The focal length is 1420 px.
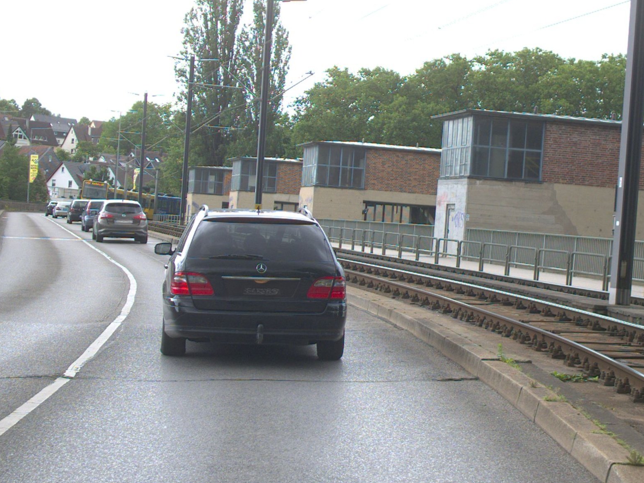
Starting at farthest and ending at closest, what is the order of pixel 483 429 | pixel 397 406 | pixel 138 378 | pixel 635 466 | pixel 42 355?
pixel 42 355 → pixel 138 378 → pixel 397 406 → pixel 483 429 → pixel 635 466

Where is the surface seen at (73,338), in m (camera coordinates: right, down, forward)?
(-2.57, 1.00, 14.72)

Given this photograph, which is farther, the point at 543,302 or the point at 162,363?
the point at 543,302

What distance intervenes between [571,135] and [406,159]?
27.2 metres

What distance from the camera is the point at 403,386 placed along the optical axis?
1213 cm

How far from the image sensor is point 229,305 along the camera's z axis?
12.5 metres

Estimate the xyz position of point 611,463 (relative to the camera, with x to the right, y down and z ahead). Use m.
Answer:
(1.64, 1.25, 8.04)

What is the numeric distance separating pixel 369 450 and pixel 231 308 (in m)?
3.79

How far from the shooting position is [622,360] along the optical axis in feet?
42.4

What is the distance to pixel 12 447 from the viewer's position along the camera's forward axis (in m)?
8.67

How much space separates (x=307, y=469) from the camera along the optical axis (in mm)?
8325

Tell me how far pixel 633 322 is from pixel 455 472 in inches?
392

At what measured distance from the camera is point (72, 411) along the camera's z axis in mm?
10039

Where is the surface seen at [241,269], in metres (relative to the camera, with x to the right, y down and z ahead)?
(-0.71, 0.25, 12.44)

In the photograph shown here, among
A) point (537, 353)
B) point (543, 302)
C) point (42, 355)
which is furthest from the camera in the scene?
point (543, 302)

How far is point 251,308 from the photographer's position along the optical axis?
12463mm

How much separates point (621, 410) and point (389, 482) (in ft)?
12.0

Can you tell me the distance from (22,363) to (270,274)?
2.37 meters

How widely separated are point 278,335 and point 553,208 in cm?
4115

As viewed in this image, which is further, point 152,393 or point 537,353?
point 537,353

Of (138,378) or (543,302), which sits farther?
(543,302)

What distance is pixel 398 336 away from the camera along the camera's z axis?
16268mm

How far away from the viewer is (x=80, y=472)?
7.99m
